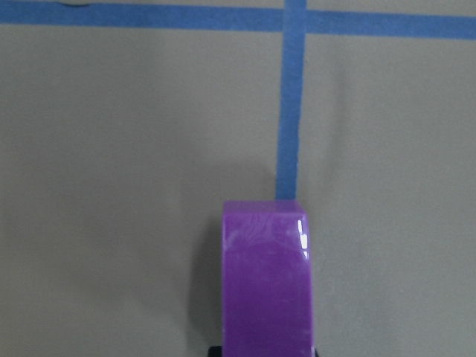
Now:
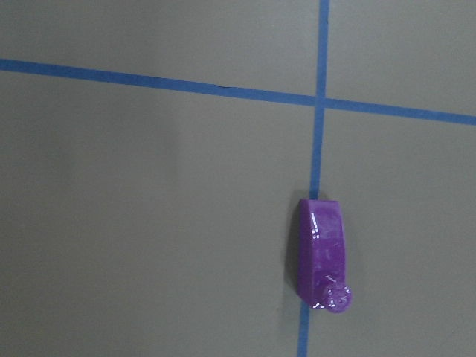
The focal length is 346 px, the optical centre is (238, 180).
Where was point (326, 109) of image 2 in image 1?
[307, 35]
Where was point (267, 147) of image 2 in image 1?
[177, 131]
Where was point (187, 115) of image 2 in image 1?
[2, 75]
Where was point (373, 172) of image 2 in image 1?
[417, 170]
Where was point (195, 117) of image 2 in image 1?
[19, 76]
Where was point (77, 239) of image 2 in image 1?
out of view
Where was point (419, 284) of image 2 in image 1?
out of view
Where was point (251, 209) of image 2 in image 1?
[152, 259]
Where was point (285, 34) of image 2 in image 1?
out of view
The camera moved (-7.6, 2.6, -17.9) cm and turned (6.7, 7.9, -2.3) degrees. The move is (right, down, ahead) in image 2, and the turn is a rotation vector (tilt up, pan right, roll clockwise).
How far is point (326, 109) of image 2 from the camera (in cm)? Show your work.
Same point in image 1: (307, 35)
Lens distortion: small
Without the rotation = (307, 35) rotated by (-6.7, -7.9, 2.3) degrees = (261, 84)
Disparity in x = 261 − 326 = -65 px
Pixels from centre = 261 − 238 = 23 px
Depth = (focal length × move right − pixels from centre × move ahead) / disparity = (346 × (-7.6) − 23 × (-17.9)) / (-65) = (-2629.6 − (-411.7)) / (-65) = -2217.9 / (-65) = 34.1 cm
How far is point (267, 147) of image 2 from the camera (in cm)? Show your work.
Same point in image 1: (177, 131)
Lens distortion: small
Without the rotation = (177, 131) rotated by (-6.7, -7.9, 2.3) degrees = (128, 167)
Disparity in x = 128 − 267 = -139 px
Pixels from centre = 128 − 238 = -110 px
Depth = (focal length × move right − pixels from centre × move ahead) / disparity = (346 × (-7.6) − (-110) × (-17.9)) / (-139) = (-2629.6 − 1969) / (-139) = -4598.6 / (-139) = 33.1 cm
